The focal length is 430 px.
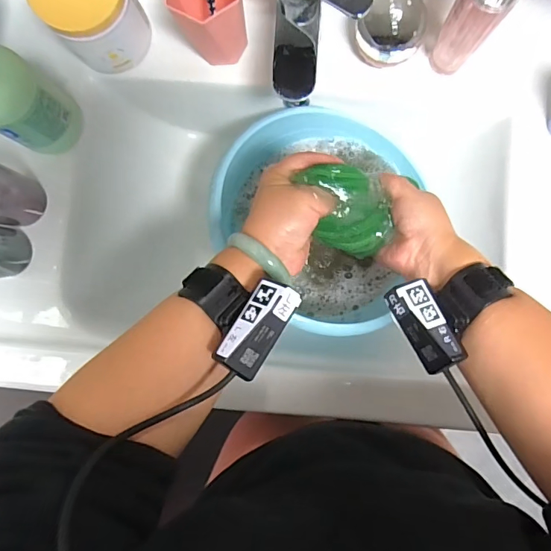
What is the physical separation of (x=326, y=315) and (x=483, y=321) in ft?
0.792

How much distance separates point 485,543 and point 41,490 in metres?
0.240

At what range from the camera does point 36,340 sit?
0.494 meters

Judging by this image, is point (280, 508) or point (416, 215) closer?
point (280, 508)

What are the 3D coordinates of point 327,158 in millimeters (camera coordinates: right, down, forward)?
(46, -103, 375)

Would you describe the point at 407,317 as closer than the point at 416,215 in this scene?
Yes

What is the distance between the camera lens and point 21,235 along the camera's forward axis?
498 mm

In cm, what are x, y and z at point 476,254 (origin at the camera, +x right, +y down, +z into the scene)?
(16.6, -1.8, 35.1)

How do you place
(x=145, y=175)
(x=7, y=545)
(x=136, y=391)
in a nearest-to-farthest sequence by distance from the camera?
1. (x=7, y=545)
2. (x=136, y=391)
3. (x=145, y=175)

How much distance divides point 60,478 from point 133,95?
0.455m

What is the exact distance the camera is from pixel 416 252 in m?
0.375

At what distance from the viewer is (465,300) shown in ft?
1.082

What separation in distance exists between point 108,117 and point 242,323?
362 millimetres

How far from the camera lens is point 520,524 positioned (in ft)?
0.832

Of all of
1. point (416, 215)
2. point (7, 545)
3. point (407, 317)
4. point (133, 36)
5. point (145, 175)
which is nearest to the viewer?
point (7, 545)

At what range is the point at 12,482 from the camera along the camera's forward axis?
0.779ft

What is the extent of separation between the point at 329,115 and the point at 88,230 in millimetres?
323

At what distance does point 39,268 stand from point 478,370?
464 mm

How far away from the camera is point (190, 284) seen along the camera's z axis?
339 mm

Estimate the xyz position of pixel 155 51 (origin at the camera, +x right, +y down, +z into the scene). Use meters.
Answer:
(-0.141, -0.265, 0.508)

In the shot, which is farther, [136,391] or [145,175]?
[145,175]

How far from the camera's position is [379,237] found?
1.336ft

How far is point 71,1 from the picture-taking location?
40.7cm
